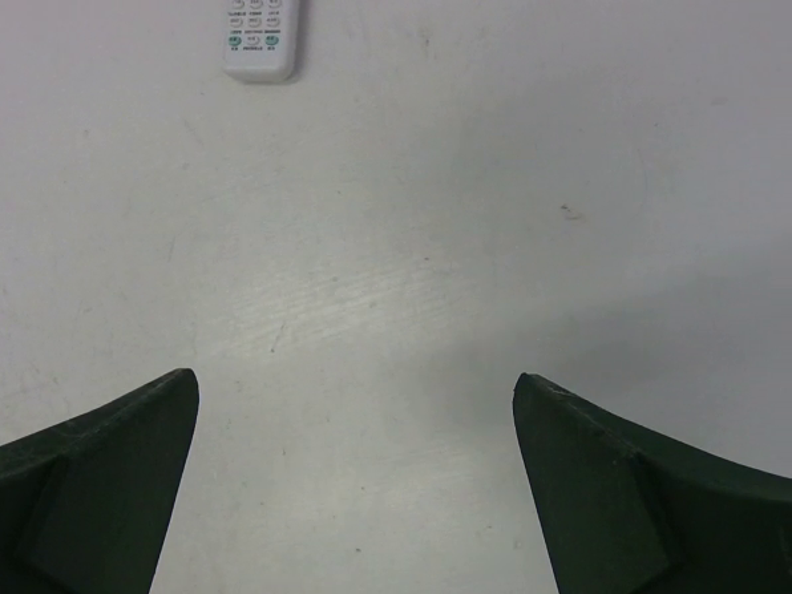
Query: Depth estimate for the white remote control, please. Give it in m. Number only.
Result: 0.347
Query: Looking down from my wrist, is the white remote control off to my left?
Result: Yep
